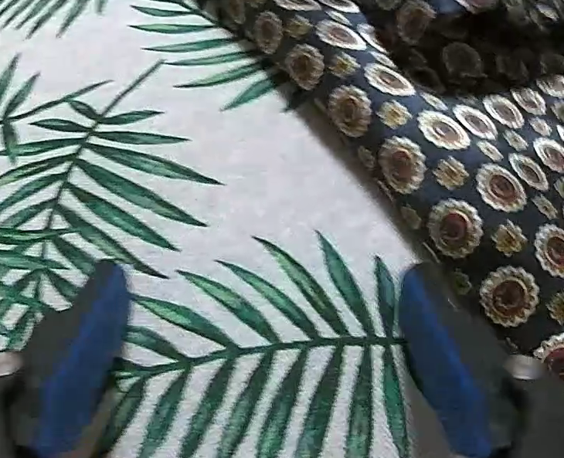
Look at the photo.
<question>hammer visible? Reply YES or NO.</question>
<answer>NO</answer>
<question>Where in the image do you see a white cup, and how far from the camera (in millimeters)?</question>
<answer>I can't find the white cup in this picture.</answer>
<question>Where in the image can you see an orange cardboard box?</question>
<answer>There isn't an orange cardboard box in this view.</answer>
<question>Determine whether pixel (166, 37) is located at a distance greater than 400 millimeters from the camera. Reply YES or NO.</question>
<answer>NO</answer>
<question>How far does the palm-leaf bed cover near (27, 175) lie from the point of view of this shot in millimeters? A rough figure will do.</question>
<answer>Roughly 138 millimeters.</answer>
